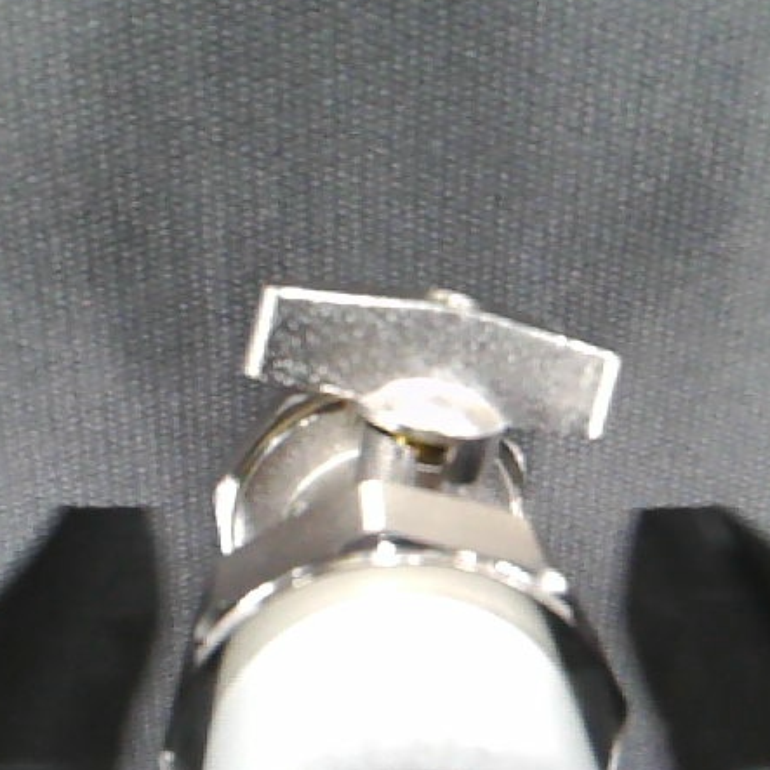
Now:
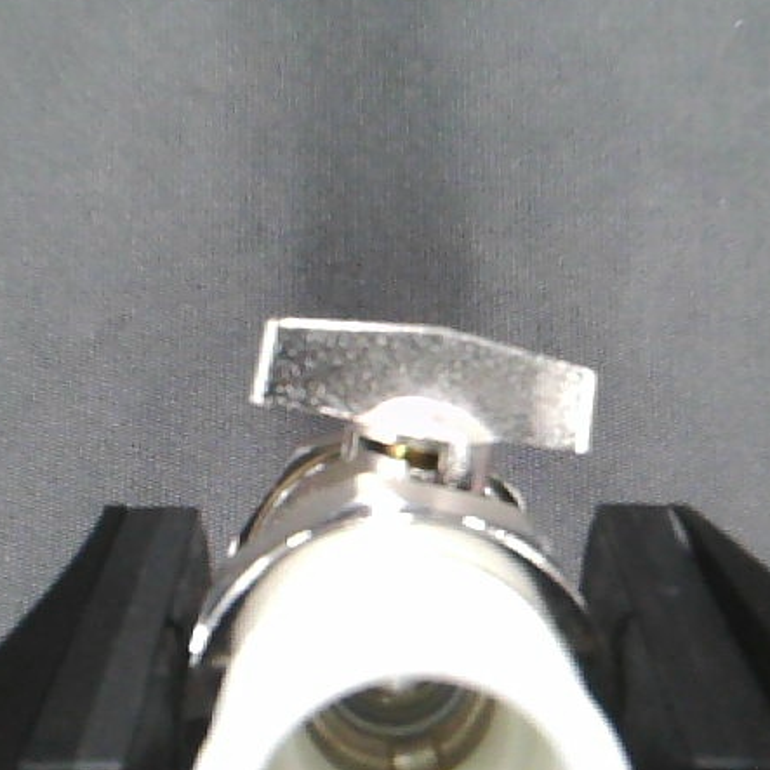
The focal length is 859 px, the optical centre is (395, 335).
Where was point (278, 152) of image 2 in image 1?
[164, 72]
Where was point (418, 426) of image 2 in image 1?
moved
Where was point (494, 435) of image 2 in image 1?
moved
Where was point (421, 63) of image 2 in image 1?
out of view
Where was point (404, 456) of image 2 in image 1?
moved
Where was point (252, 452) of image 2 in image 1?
hidden
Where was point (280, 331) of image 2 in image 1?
moved
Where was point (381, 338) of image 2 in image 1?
moved
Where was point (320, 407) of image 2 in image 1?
moved
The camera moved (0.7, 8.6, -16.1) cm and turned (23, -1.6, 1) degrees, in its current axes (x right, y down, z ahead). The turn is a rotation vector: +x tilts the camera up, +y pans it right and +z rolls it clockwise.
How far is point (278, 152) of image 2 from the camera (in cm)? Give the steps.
Match in image 1: (164, 72)
Lens distortion: small
With the camera's turn undone = (164, 72) rotated by (-23, 1.6, -1) degrees = (197, 429)
Disparity in y = 429 - 152 = 277 px
Pixels from centre = 429 - 335 = 94 px
Depth = (focal length × move down - pixels from centre × move ahead) / disparity = (859 × 8.6 - 94 × (-16.1)) / 277 = (7387.4 - (-1513.4)) / 277 = 8900.8 / 277 = 32.1 cm
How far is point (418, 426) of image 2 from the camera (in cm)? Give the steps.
Match in image 1: it moved, so can't triangulate
Estimated depth ≈ 11.1 cm
